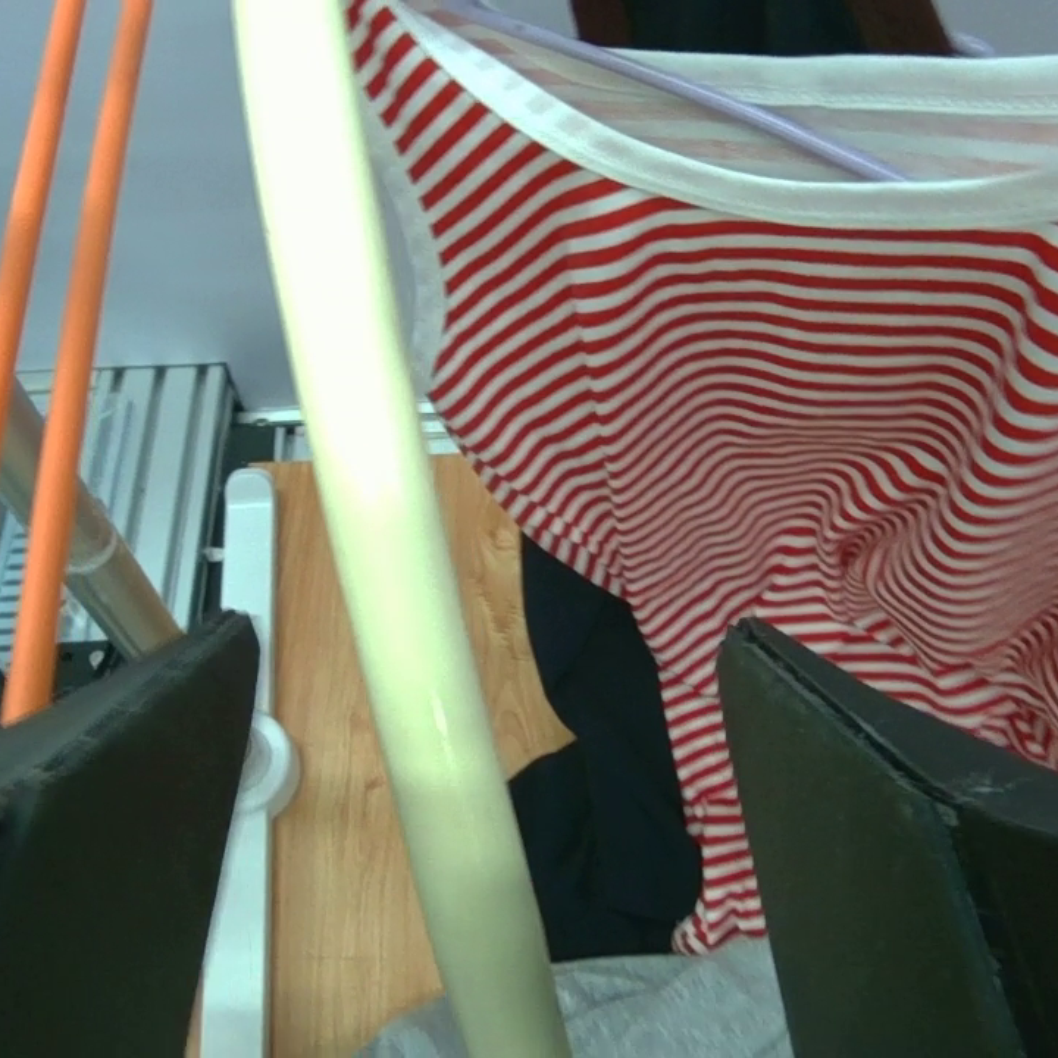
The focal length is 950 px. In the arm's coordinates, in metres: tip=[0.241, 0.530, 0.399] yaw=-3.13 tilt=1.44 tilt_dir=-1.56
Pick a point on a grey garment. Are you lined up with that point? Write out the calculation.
Grey garment: at (651, 1004)
Going straight down, the gripper lands at: (495, 967)
Error right in the image ≈ 0.072 m
Error up in the image ≈ -0.020 m
Image right, in the arm's axes = (cos(yaw), sin(yaw)) = (cos(-3.13), sin(-3.13)) = (-1.000, -0.012)
Image up, in the arm's axes = (-sin(yaw), cos(yaw)) = (0.012, -1.000)
Move = error right × image right + error up × image up = 0.072 × (-1.000, -0.012) + (-0.020) × (0.012, -1.000) = (-0.072, 0.019) m
Target = tip + move = (0.241, 0.530) + (-0.072, 0.019) = (0.169, 0.549) m
Length of the move = √((-0.072)² + 0.019²) = 0.074 m
Lined up (within 0.02 m)? 0.074 ≥ 0.02, so no
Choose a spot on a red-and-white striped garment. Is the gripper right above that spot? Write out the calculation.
Red-and-white striped garment: at (991, 416)
Going straight down, the gripper lands at: (495, 967)
Error right in the image ≈ 0.128 m
Error up in the image ≈ 0.089 m
Image right, in the arm's axes = (cos(yaw), sin(yaw)) = (cos(-3.13), sin(-3.13)) = (-1.000, -0.012)
Image up, in the arm's axes = (-sin(yaw), cos(yaw)) = (0.012, -1.000)
Move = error right × image right + error up × image up = 0.128 × (-1.000, -0.012) + 0.089 × (0.012, -1.000) = (-0.127, -0.091) m
Target = tip + move = (0.241, 0.530) + (-0.127, -0.091) = (0.114, 0.439) m
Length of the move = √((-0.127)² + (-0.091)²) = 0.156 m
Lined up (within 0.02 m)? 0.156 ≥ 0.02, so no
